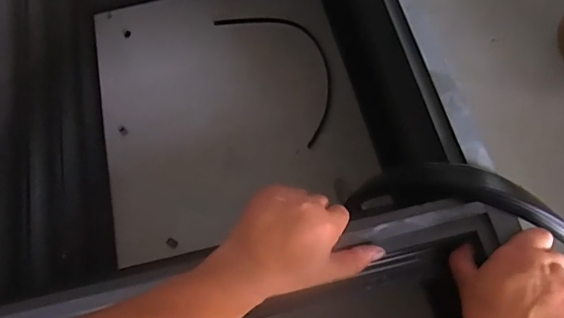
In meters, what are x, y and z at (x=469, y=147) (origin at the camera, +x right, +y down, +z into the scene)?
(0.182, -0.011, 0.449)

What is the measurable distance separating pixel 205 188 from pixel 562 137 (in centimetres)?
69.3

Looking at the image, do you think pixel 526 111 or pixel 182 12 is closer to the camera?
pixel 526 111

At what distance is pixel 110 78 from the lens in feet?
3.198

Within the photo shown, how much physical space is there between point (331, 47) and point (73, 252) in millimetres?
606

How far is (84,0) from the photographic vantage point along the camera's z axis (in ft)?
3.317

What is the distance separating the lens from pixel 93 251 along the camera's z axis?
2.522 feet

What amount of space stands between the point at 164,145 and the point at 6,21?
0.322m

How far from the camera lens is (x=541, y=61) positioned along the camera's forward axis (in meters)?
0.939

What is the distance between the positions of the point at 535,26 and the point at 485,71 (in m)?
0.158

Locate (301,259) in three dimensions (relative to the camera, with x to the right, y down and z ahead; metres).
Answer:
(0.016, 0.083, 0.386)

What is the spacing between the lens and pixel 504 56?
95.1 centimetres

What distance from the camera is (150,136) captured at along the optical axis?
92.1 centimetres

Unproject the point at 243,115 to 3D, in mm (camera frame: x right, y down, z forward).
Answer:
(-74, -85, 917)

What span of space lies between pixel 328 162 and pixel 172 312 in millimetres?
621

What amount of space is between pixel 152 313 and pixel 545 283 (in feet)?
0.962

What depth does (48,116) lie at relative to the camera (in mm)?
798

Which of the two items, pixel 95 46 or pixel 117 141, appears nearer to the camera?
pixel 117 141

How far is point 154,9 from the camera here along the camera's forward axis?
106.2 centimetres

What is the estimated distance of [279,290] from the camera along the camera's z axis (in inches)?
15.09

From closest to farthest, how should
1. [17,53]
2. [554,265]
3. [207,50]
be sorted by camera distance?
[554,265]
[17,53]
[207,50]

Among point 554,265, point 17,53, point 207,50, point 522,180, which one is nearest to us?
point 554,265
